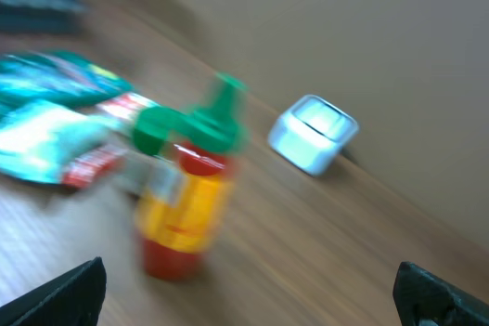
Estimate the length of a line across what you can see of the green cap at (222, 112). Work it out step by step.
Real size ≈ 4.9 cm
Endpoints: (204, 149), (238, 81)
Size in pixels = sqrt((238 - 204)^2 + (149 - 81)^2) = 76 px
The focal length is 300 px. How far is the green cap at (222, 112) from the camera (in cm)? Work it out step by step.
Depth = focal length * real size / size in pixels = 300 * 4.9 / 76 = 19.3 cm
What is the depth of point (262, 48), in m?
0.657
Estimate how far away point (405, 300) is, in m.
0.089
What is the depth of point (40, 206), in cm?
27.1
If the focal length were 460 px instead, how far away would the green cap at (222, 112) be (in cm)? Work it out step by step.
Depth = focal length * real size / size in pixels = 460 * 4.9 / 76 = 29.7 cm
